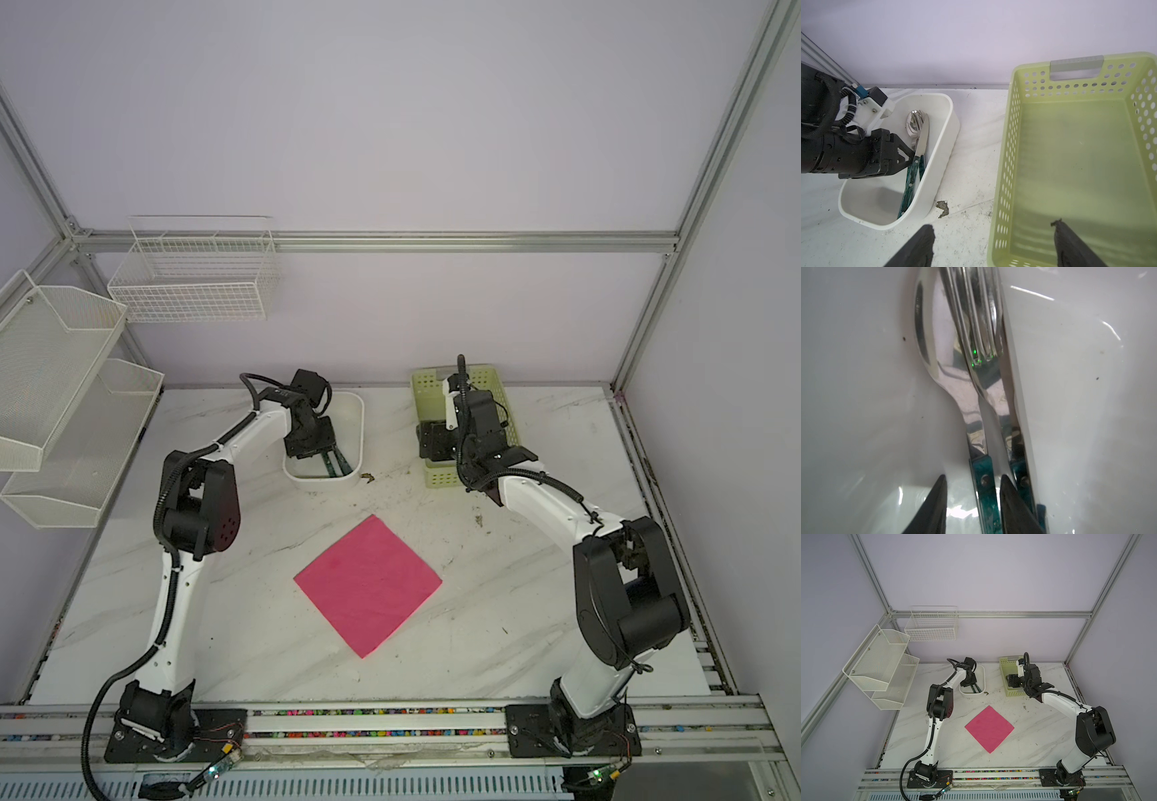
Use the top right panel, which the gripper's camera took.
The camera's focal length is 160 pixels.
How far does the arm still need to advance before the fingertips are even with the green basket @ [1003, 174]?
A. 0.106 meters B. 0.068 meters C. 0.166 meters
A. 0.106 meters
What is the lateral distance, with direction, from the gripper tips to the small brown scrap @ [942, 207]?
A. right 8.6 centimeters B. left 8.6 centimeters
B. left 8.6 centimeters
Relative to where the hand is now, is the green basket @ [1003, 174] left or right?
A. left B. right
B. right
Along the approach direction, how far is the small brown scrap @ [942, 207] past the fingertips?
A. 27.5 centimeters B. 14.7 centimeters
B. 14.7 centimeters
